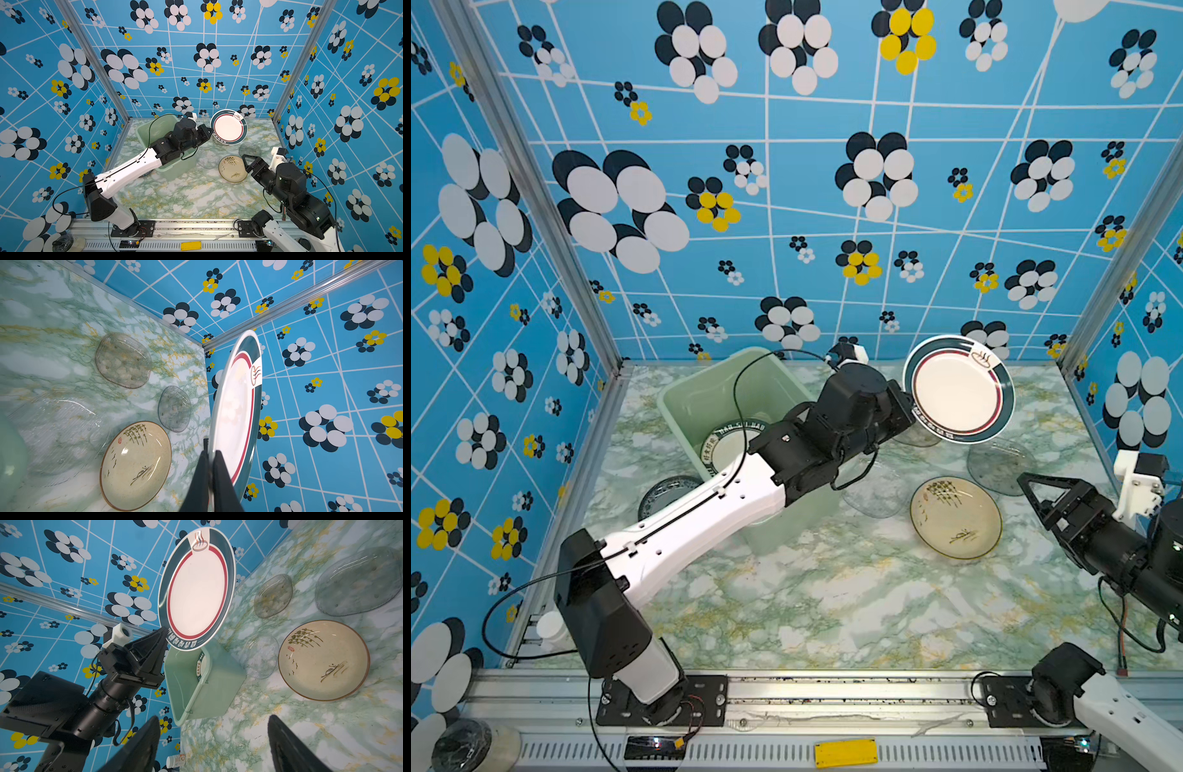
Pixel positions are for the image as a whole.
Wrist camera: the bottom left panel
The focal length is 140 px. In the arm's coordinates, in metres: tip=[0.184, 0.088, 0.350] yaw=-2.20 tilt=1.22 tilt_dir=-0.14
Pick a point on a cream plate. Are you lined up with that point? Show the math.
Cream plate: pixel (323, 659)
Spot straight below the gripper: (346, 728)
Gap right in the image: about 0.007 m (as if seen from straight overhead; perspective puts the point's pixel left of the landing spot)
Gap up in the image: about 0.134 m
Image right, in the arm's axes = (cos(yaw), sin(yaw)) = (cos(-2.20), sin(-2.20)) = (-0.589, -0.808)
Image up, in the arm's axes = (-sin(yaw), cos(yaw)) = (0.808, -0.589)
Move = gap right * image right + gap up * image up = 0.007 * (-0.589, -0.808) + 0.134 * (0.808, -0.589) = (0.104, -0.085) m
New position = tip + move = (0.184, 0.088) + (0.104, -0.085) = (0.288, 0.003) m
Distance to move = sqrt(0.104^2 + (-0.085)^2) = 0.134 m
Lined up (within 0.02 m)? 0.134 >= 0.02, so no
